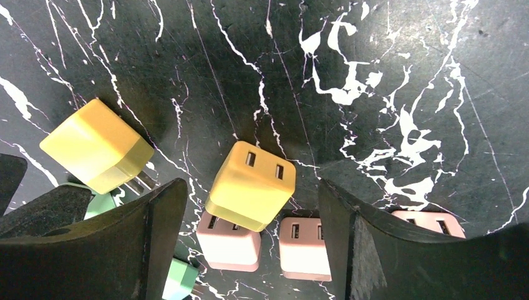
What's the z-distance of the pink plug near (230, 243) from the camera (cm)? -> Roughly 19 centimetres from the viewpoint.
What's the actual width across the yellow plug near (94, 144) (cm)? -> The yellow plug near (94, 144): about 4 centimetres.
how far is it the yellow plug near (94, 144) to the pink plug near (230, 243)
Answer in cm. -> 10 centimetres or so.
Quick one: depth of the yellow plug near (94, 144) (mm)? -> It's about 142 millimetres away.
